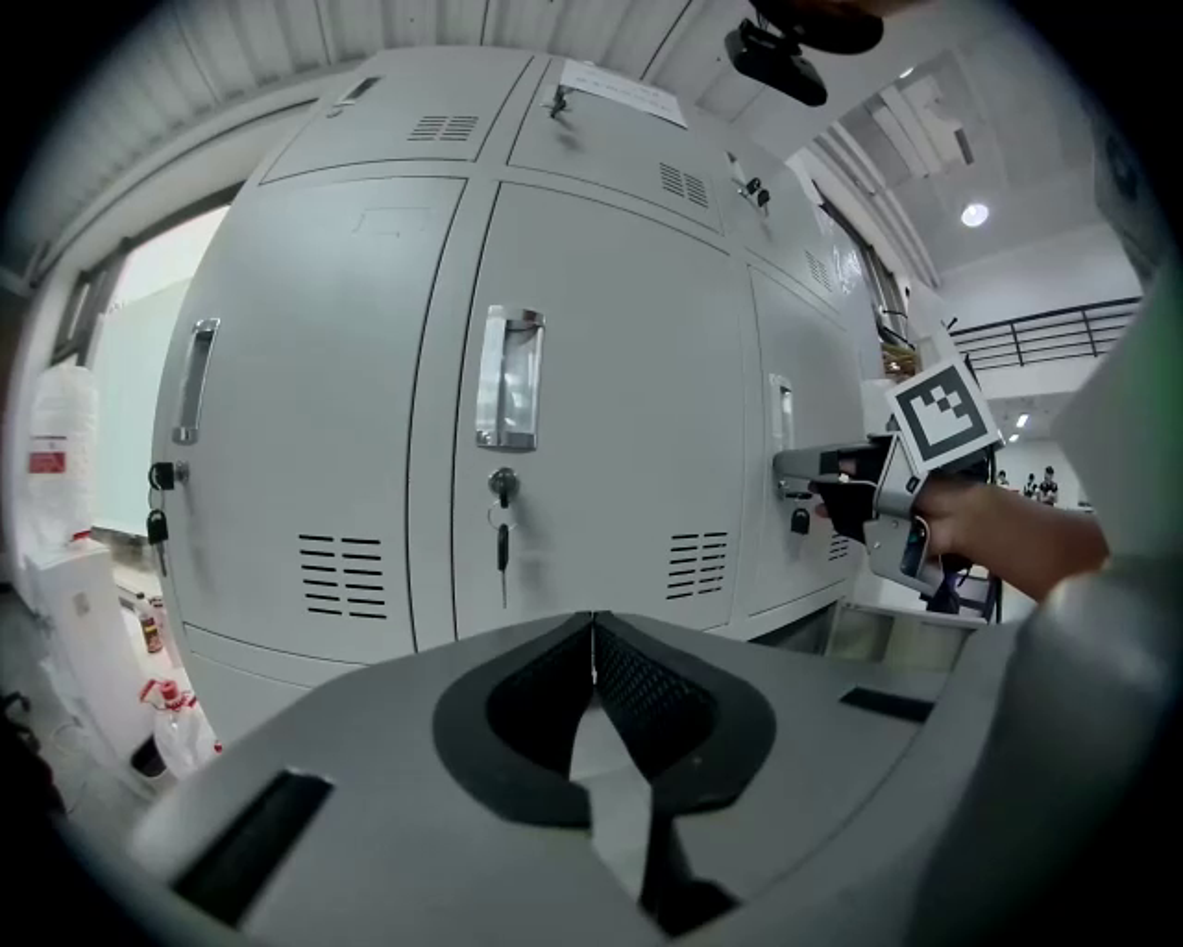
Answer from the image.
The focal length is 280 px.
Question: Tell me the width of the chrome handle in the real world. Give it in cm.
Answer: 4.2 centimetres

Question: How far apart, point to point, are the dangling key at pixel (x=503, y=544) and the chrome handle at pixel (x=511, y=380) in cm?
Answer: 11.4 centimetres

